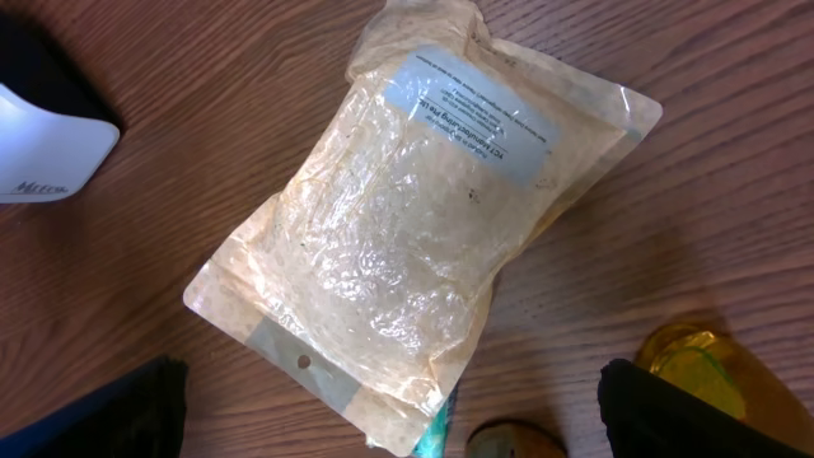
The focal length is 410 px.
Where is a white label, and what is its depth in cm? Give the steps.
Pixel: (450, 97)
Edge pixels: (400, 67), (547, 156)
Size in pixels = √((547 - 400)² + (156 - 67)²) = 172 px
True size ≈ 7.7 cm
Depth = focal length · true size / size in pixels = 410 · 7.7 / 172 = 18.4 cm
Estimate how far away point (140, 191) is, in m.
0.294
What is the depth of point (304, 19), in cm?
23.2
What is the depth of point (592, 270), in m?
0.223
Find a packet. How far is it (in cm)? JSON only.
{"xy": [476, 134], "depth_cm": 18.7}
